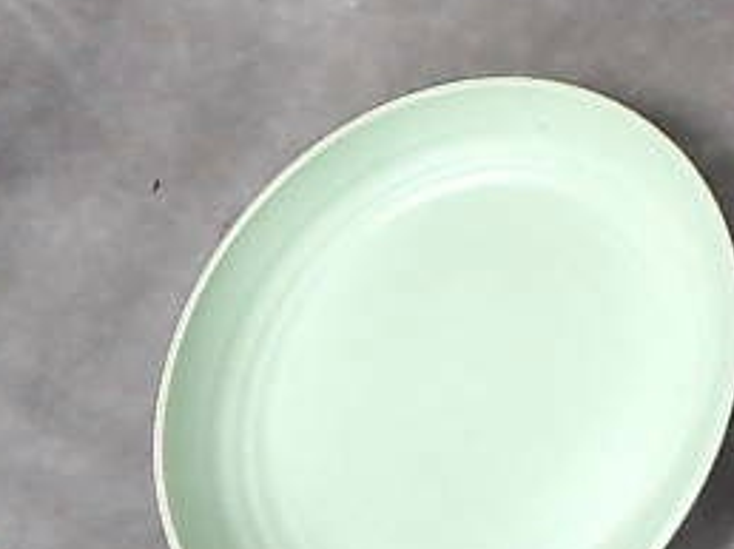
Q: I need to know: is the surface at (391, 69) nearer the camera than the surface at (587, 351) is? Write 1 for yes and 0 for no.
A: 0
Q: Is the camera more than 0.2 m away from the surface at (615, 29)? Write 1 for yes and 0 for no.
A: 1
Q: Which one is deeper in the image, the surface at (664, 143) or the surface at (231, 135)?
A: surface at (231, 135)
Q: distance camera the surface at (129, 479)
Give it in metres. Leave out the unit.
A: 0.465
